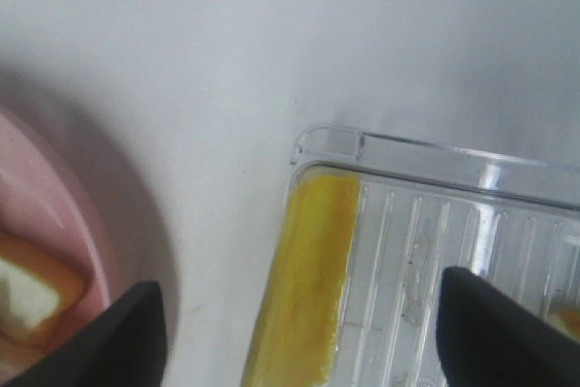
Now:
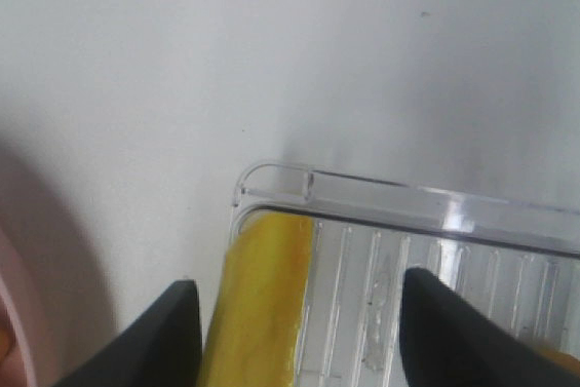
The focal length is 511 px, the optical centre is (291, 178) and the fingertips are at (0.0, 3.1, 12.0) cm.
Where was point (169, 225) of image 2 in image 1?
[228, 185]
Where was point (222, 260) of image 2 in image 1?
[279, 214]
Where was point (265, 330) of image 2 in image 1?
[314, 282]
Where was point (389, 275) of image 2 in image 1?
[429, 237]
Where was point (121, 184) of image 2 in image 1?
[184, 148]
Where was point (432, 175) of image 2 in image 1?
[474, 140]
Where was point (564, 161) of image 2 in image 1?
out of view
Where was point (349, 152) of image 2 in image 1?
[397, 116]
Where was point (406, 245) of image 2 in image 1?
[446, 210]
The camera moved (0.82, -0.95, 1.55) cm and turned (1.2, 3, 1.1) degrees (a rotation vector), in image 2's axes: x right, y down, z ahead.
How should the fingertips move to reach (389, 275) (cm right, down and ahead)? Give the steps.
In image 1: (429, 237)
Lens distortion: small
Without the rotation = (429, 237) rotated by (-1.2, -3, -1.1) degrees = (402, 245)
Disparity in y = 245 - 275 = -30 px
Pixels from centre = 245 - 178 = 67 px
Depth = (focal length * move down - pixels from centre * move ahead) / disparity = (511 * (-0.95) - 67 * 1.55) / (-30) = (-485.45 - 103.85) / (-30) = -589.3 / (-30) = 19.6 cm
Right of the camera = (x - centre x) * depth / focal length = (389 - 291) * 19.6 / 511 = 3.8 cm
Down from the camera = (y - centre y) * depth / focal length = (275 - 178) * 19.6 / 511 = 3.7 cm
From the fingertips = (right, down, depth) - fingertips = (3.8, 3.7, 19.6) - (0.0, 3.1, 12.0) = (3.8, 0.6, 7.6) cm
Between the fingers? no
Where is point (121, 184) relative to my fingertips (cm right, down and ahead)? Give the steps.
In image 1: (184, 148)
Lens distortion: small
Without the rotation = (184, 148) rotated by (-1.2, -3, -1.1) degrees = (155, 161)
Disparity in x = 155 - 121 = 34 px
Pixels from centre = 155 - 291 = -136 px
Depth = (focal length * move right - pixels from centre * move ahead) / disparity = (511 * 0.82 - (-136) * 1.55) / 34 = (419.02 - (-210.8)) / 34 = 629.82 / 34 = 18.5 cm
Right of the camera = (x - centre x) * depth / focal length = (121 - 291) * 18.5 / 511 = -6.2 cm
Down from the camera = (y - centre y) * depth / focal length = (184 - 178) * 18.5 / 511 = 0.2 cm
From the fingertips = (right, down, depth) - fingertips = (-6.2, 0.2, 18.5) - (0.0, 3.1, 12.0) = (-6.2, -2.9, 6.5) cm
Between the fingers? no
